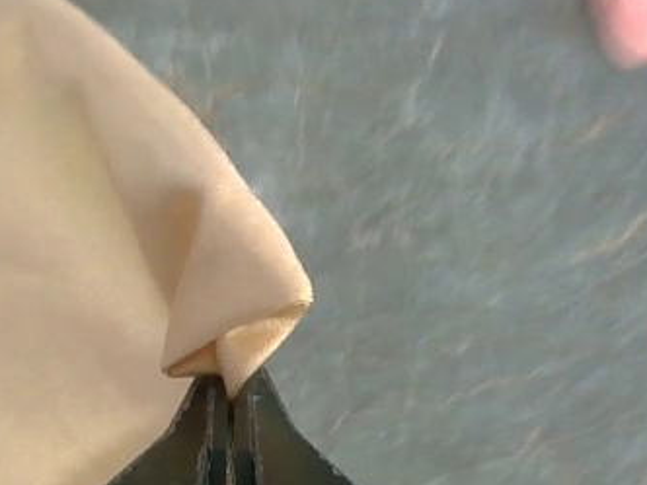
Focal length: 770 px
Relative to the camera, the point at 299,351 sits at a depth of 47cm.
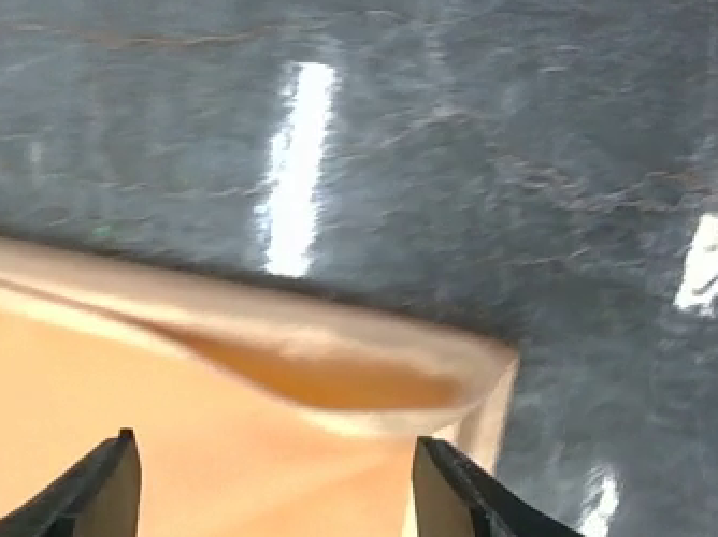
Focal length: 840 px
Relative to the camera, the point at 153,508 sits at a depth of 24cm.
